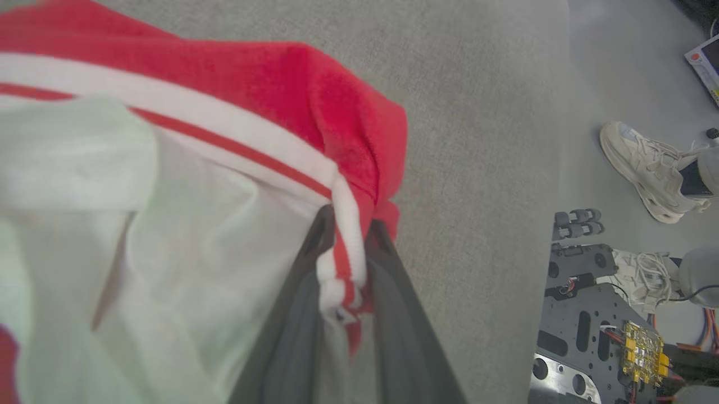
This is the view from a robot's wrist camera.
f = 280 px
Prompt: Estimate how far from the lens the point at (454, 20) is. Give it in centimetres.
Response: 23.2

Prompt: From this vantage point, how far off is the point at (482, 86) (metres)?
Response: 0.218

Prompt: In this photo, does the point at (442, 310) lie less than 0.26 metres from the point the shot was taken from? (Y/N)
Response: Y.

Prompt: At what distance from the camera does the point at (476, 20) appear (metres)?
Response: 0.238

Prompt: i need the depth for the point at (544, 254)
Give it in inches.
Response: 7.4

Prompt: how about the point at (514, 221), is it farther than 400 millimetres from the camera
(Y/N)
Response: N.

